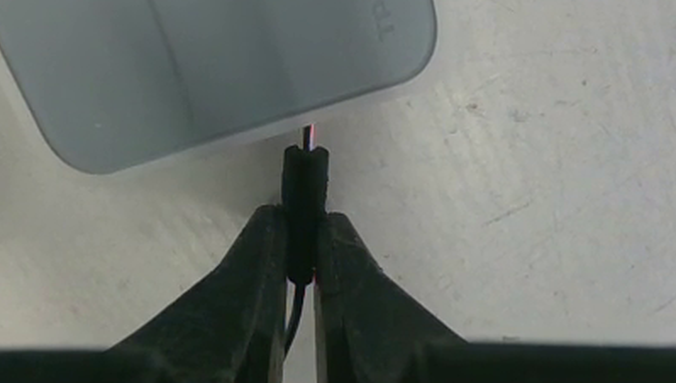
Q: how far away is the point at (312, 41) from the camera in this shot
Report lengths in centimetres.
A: About 11.2 centimetres
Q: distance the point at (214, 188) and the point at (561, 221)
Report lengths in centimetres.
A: About 7.7 centimetres
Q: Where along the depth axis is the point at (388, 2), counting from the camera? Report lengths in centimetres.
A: About 11.1 centimetres
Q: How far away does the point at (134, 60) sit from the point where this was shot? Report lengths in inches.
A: About 4.3 inches
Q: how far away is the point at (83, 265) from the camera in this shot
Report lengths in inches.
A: About 6.0 inches
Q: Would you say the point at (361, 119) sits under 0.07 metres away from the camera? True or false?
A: False
